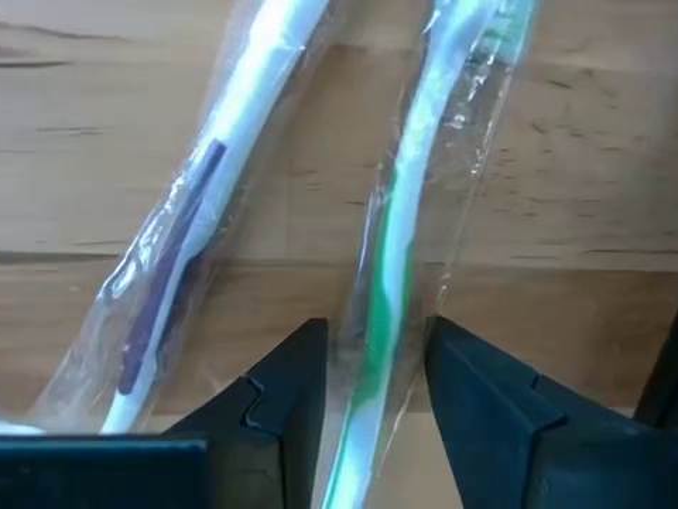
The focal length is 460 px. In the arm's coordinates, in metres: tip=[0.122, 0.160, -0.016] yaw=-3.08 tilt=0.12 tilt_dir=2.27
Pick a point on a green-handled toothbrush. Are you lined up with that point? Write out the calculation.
Green-handled toothbrush: pixel (421, 170)
Spot straight below the gripper: (383, 332)
Gap right in the picture ≈ 0.006 m
Gap up in the picture ≈ 0.039 m
Picture right, in the arm's axes = (cos(yaw), sin(yaw)) = (cos(-3.08), sin(-3.08)) = (-0.998, -0.062)
Picture up, in the arm's axes = (-sin(yaw), cos(yaw)) = (0.062, -0.998)
Move = gap right × picture right + gap up × picture up = 0.006 × (-0.998, -0.062) + 0.039 × (0.062, -0.998) = (-0.004, -0.039) m
New position = tip + move = (0.122, 0.160) + (-0.004, -0.039) = (0.118, 0.121) m
Distance to move = √((-0.004)² + (-0.039)²) = 0.039 m
Lined up (within 0.02 m)? 0.039 ≥ 0.02, so no
